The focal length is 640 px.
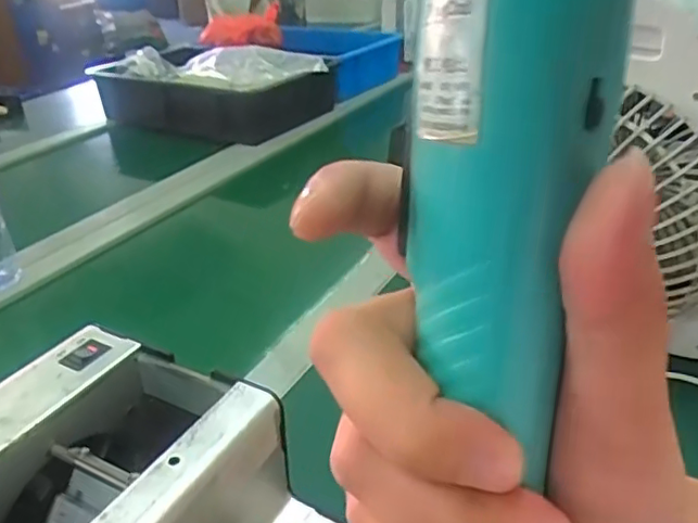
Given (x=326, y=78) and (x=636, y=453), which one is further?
(x=326, y=78)

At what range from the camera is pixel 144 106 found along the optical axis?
44.08 inches

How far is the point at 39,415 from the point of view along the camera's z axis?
0.276 m

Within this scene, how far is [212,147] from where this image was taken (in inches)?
42.80

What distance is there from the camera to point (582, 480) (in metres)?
0.140

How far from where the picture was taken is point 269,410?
0.288 m

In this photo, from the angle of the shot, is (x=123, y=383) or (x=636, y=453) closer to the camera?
(x=636, y=453)

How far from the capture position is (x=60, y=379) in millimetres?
298

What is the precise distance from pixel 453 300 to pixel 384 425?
30 millimetres

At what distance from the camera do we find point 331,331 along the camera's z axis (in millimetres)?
143

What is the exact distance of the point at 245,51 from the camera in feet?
3.729

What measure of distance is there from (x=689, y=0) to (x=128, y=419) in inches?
16.31

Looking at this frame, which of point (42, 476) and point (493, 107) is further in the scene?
point (42, 476)

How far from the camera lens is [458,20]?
0.376ft

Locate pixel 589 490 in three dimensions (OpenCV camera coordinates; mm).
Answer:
(53, 50, 140)

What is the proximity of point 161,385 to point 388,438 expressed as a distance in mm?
218

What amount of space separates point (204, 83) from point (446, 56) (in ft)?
3.359

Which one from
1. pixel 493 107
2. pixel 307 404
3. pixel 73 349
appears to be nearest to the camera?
pixel 493 107

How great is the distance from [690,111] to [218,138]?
0.794m

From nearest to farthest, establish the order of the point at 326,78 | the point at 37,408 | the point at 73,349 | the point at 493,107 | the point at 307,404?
the point at 493,107
the point at 37,408
the point at 73,349
the point at 307,404
the point at 326,78

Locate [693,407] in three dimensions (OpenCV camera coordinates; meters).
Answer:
(0.264, 0.112, 0.491)

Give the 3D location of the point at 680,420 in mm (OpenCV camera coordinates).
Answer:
(255, 123, 494)

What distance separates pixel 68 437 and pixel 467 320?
237mm
